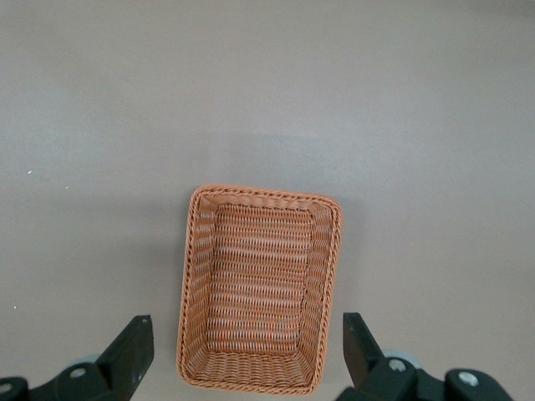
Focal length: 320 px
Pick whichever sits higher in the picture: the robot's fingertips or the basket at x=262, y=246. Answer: the basket at x=262, y=246
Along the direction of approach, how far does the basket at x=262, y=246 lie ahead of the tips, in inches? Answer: 15.8 in
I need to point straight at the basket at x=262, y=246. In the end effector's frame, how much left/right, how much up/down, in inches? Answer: right by 0.1 in / down by 2.6 in
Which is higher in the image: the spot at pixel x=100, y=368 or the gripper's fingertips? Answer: the gripper's fingertips
